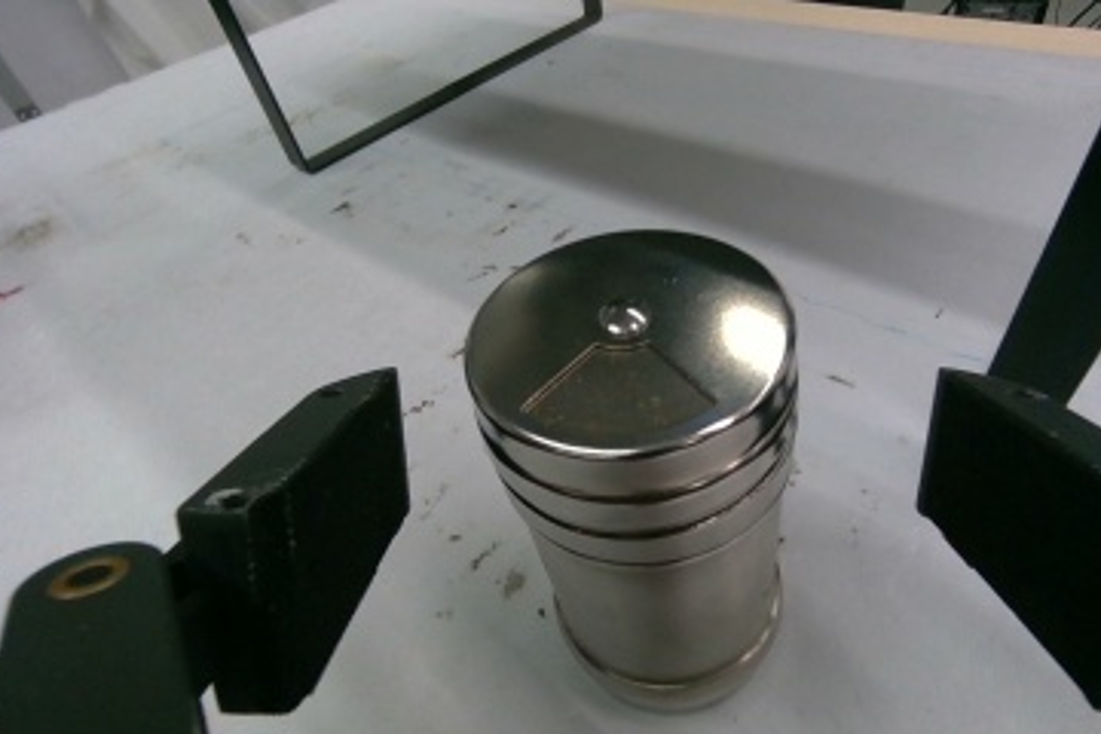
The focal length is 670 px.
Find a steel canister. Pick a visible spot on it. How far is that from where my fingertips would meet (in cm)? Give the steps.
Where the fingertips would meet: at (654, 404), depth: about 11.2 cm
Steel canister: at (631, 359), depth: about 7.5 cm
Ahead = object depth - fingertip depth = 7.5 - 11.2 = -3.7 cm
Right of the fingertips: about -0.5 cm
Down from the fingertips: about -0.7 cm
Total distance = sqrt(ahead^2 + right^2 + down^2) = sqrt((-3.7)^2 + (-0.5)^2 + (-0.7)^2) = 3.8 cm
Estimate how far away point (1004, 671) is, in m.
0.118
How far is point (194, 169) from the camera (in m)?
0.330
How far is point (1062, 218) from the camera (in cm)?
10.6
